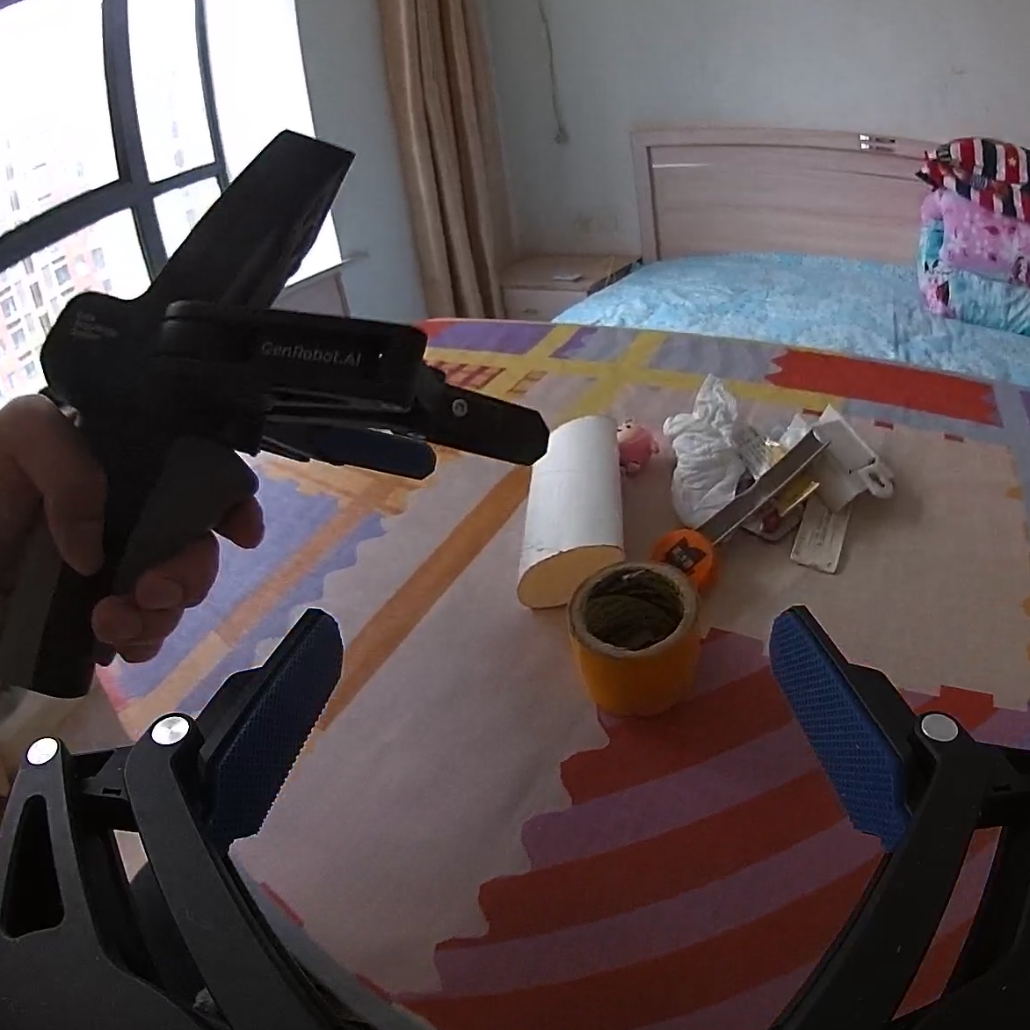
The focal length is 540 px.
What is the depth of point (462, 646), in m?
0.23
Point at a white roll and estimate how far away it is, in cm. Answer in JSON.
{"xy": [574, 533], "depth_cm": 22.2}
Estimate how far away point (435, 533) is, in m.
0.29
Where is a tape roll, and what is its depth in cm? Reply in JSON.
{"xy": [633, 617], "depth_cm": 20.5}
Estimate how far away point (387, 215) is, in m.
1.63
